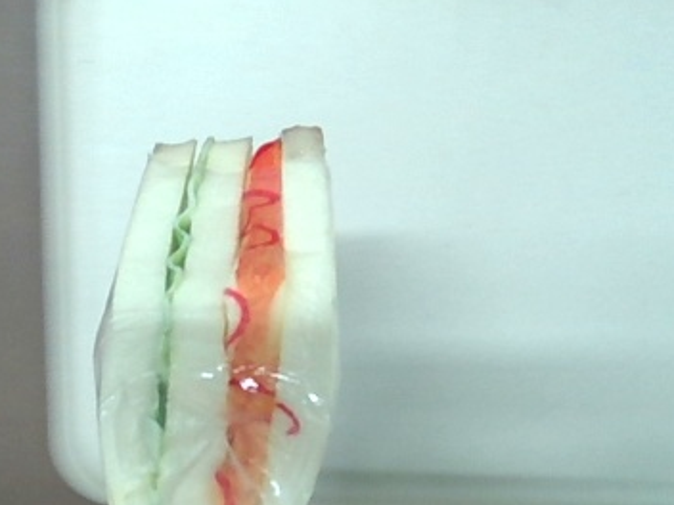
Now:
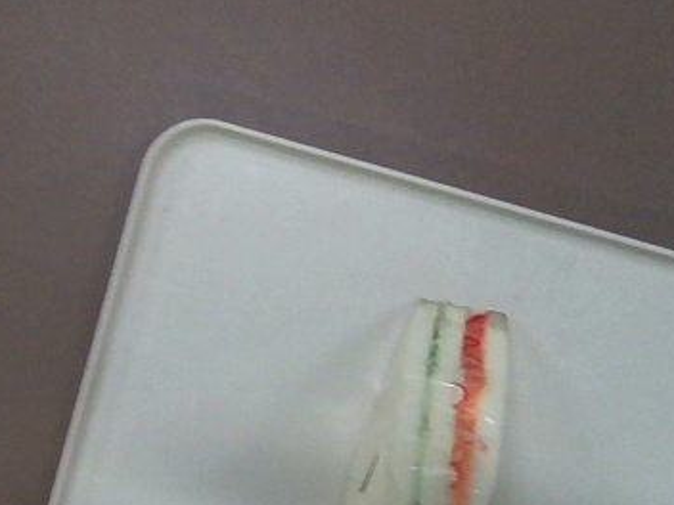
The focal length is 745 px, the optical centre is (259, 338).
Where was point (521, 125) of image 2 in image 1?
out of view
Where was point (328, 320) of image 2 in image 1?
hidden
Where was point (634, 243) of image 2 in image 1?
out of view
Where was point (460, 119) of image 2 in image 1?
out of view
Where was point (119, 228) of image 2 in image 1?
[40, 99]
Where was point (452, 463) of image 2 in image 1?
moved
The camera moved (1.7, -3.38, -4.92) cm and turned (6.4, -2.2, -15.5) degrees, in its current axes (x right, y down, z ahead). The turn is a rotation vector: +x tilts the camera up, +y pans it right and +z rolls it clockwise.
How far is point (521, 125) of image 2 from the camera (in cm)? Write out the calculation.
Same point in image 1: out of view, so can't triangulate
Depth ~ 38.4 cm
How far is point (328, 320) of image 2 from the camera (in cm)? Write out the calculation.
Same point in image 1: hidden, so can't triangulate
Depth ~ 40.0 cm
